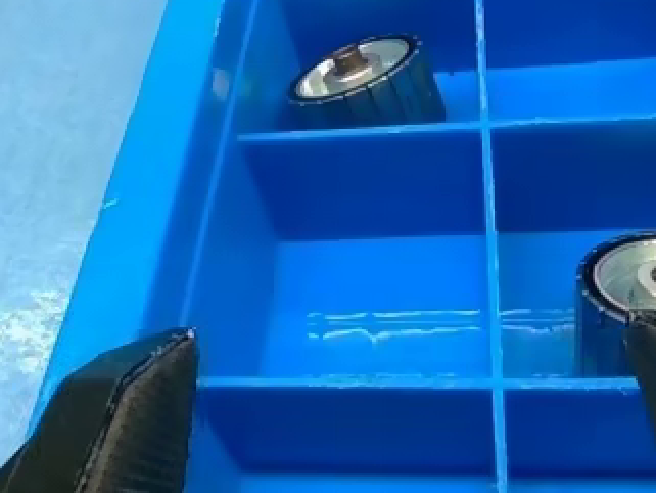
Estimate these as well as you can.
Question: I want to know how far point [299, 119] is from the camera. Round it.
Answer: 19cm or so.

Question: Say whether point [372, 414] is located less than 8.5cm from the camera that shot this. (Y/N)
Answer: N.

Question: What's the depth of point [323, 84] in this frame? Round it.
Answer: Point [323, 84] sits about 20cm away.

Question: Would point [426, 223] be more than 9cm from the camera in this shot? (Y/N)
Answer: Y.

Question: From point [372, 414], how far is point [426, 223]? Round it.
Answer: Looks like 6cm.

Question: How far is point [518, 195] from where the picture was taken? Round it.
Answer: Somewhere near 18cm.

